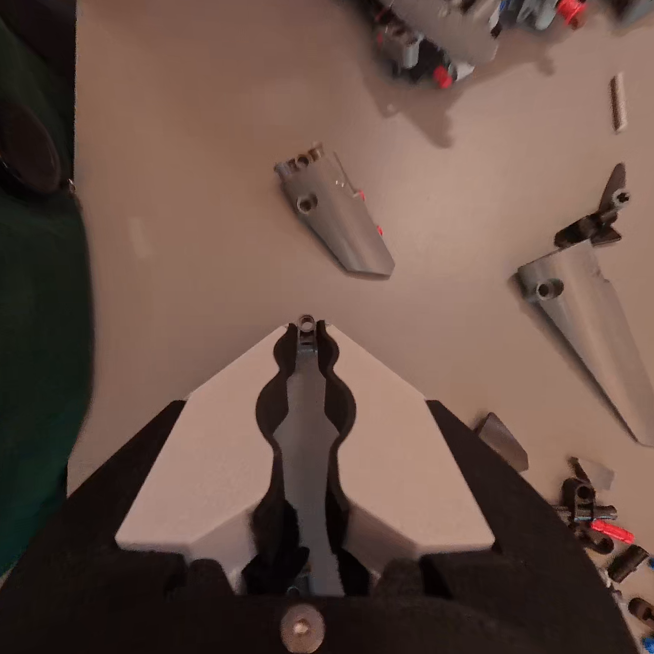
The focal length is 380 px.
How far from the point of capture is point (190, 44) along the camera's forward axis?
0.631 ft

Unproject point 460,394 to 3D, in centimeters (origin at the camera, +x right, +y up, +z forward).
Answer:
(5.5, -2.9, 15.8)

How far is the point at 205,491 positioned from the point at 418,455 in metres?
0.043

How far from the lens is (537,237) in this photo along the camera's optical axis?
0.170 meters

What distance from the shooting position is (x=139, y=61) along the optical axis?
7.53 inches

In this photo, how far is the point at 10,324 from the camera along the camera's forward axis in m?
0.132

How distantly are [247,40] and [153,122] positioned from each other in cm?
5.8

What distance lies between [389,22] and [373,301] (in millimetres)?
112

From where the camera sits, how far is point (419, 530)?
0.063 meters

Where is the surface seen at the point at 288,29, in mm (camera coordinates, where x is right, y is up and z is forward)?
(-18, 136, 192)

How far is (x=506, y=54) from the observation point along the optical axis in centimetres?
18.6

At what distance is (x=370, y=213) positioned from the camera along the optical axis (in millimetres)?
166

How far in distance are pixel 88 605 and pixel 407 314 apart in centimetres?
14.1

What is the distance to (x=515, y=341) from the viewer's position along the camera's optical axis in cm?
16.2

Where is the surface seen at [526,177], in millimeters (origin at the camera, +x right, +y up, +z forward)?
(85, 62, 175)

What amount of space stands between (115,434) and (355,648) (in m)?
0.149

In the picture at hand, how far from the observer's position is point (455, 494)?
0.230 ft
